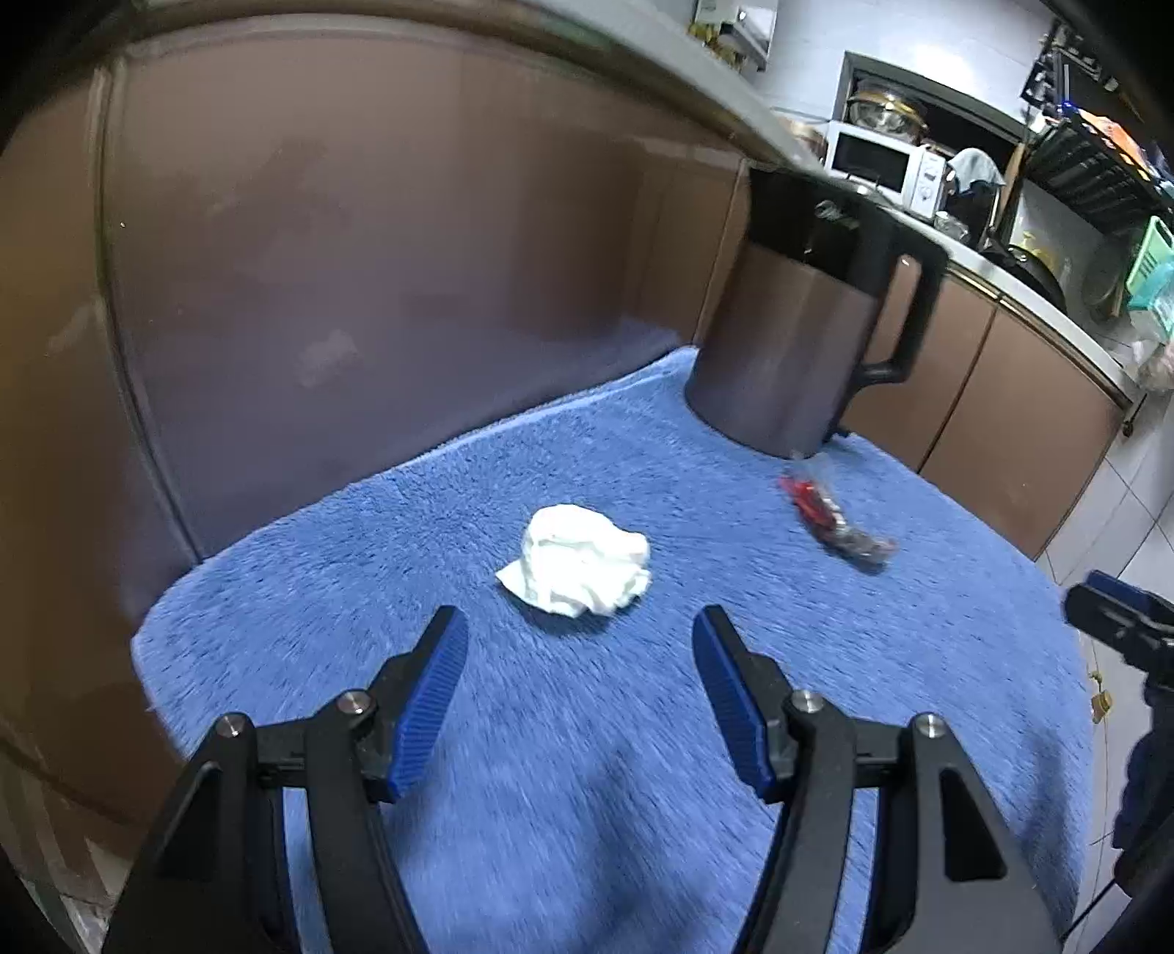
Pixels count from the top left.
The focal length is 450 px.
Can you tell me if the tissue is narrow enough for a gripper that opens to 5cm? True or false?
False

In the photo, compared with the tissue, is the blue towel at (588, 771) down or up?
down

